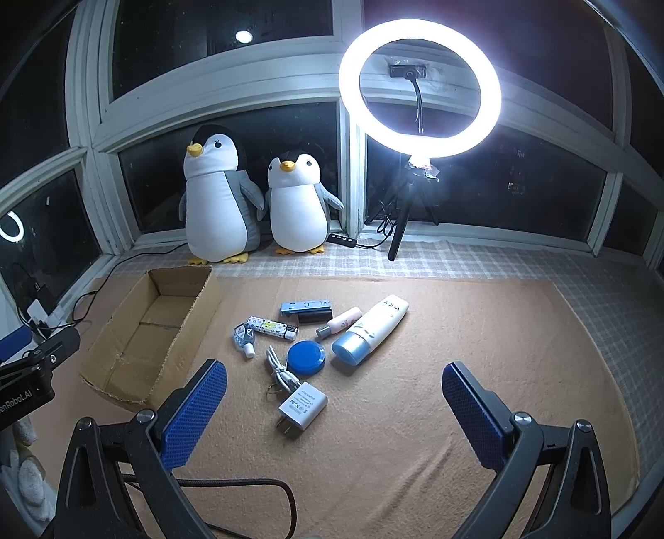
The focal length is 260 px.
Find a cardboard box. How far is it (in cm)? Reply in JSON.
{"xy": [141, 356], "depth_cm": 32.1}
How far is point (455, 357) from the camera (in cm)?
32.6
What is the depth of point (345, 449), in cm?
23.9
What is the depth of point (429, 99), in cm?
36.2
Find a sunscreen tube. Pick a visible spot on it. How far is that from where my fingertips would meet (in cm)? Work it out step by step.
Where the fingertips would meet: pixel (335, 358), depth ~ 12.9 cm
Sunscreen tube: pixel (363, 337), depth ~ 32.7 cm
Forward = object depth - fingertip depth = 32.7 - 12.9 = 19.8 cm
Right of the fingertips ~ 3.8 cm
Down from the fingertips ~ 2.7 cm
Total distance = sqrt(forward**2 + right**2 + down**2) = sqrt(19.8**2 + 3.8**2 + 2.7**2) = 20.3 cm
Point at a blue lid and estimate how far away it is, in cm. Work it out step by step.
Position in the image: (305, 354)
Opposite edges: (287, 358), (325, 358)
Size in the image = 325 - 287 = 38 px
True size ~ 4.9 cm
Depth = focal length * true size / size in the image = 260 * 4.9 / 38 = 33.5 cm
